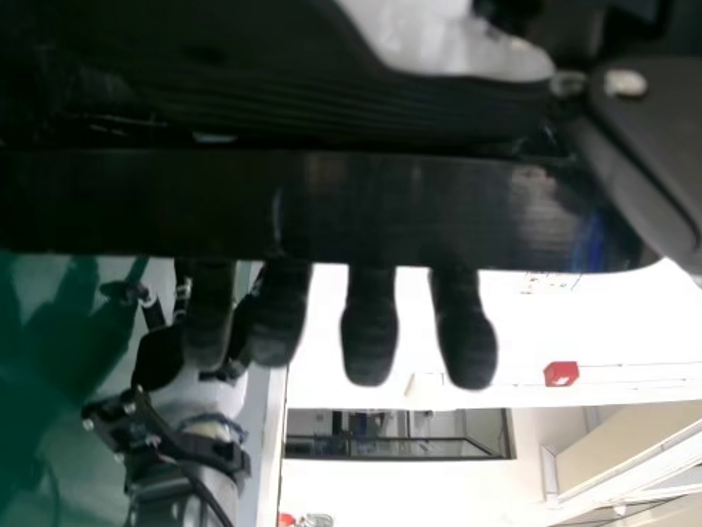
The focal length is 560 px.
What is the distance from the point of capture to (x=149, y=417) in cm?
21.5

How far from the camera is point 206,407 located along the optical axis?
262 millimetres

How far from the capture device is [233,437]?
25.9cm

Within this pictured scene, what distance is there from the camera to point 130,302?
0.328m

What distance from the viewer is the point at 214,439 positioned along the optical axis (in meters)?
0.244

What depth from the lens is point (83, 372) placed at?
0.924ft

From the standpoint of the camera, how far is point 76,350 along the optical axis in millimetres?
270
